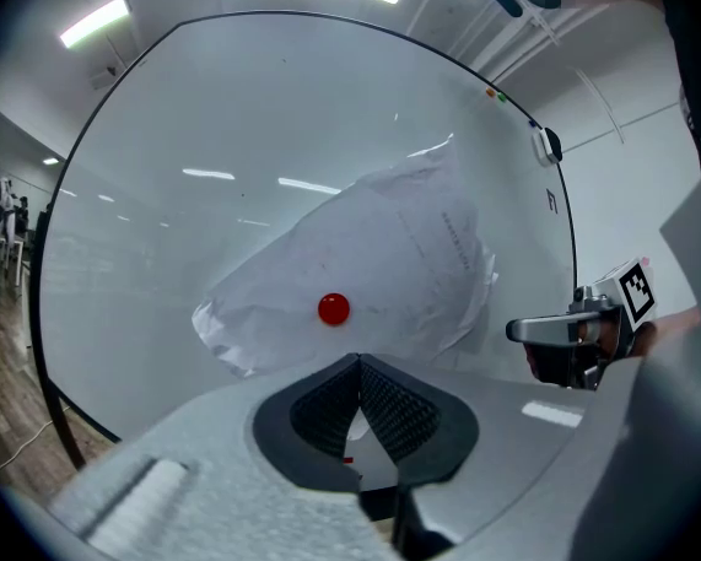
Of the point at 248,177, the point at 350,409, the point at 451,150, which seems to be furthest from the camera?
the point at 248,177

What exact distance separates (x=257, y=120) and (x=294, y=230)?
0.16 meters

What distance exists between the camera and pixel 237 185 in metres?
0.16

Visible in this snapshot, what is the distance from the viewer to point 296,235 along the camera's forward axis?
16.1 cm

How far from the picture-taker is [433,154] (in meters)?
0.13

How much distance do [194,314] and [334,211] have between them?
16.3cm

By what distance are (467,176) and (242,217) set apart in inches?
11.96

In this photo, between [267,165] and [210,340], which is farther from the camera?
[267,165]

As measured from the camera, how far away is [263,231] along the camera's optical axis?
16.9 cm

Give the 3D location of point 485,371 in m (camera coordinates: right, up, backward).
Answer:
(0.196, -0.138, -0.223)

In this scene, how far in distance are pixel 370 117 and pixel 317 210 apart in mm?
172

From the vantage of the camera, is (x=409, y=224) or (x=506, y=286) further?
(x=506, y=286)

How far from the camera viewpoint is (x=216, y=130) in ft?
0.51

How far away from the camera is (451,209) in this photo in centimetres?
16.4

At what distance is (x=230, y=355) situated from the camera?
0.486 ft

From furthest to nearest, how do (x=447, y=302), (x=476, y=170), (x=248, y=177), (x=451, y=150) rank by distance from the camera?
(x=476, y=170)
(x=447, y=302)
(x=248, y=177)
(x=451, y=150)

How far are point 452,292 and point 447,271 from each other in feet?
0.09

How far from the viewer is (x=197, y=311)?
14.9cm

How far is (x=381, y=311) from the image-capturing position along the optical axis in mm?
187

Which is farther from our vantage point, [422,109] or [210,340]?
[422,109]

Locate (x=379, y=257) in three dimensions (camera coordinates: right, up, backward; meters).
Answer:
(0.028, 0.022, -0.176)

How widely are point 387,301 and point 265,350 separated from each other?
0.416 feet

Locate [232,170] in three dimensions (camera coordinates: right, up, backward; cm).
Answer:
(-12.9, 11.7, -16.2)
